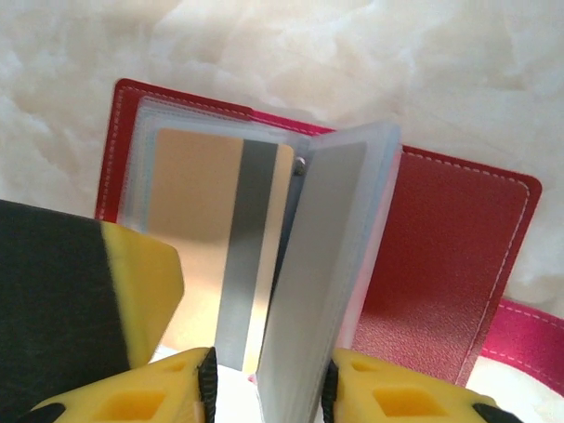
Distance and direction, both horizontal and vertical, from the gripper's aim to the beige-gold card located at (188, 214)? Use cm. Reply in plain English.
3.0 centimeters to the left and 1.6 centimeters up in the tool frame.
By how much, and which way, is the card holder located at (443, 260) off to the side of the gripper? Use cm. Answer in a sentence.
My estimate is 6.1 centimeters to the right.
How far does the hand have to reach forward to get level with the card holder located at (443, 260)? Use cm. Tell me briefly.
Looks like 4.0 centimeters.
From this vantage point, how far off is the beige-gold card located at (188, 214)? Use cm. Answer in a sentence.
The camera is 13.9 centimeters from the beige-gold card located at (188, 214).
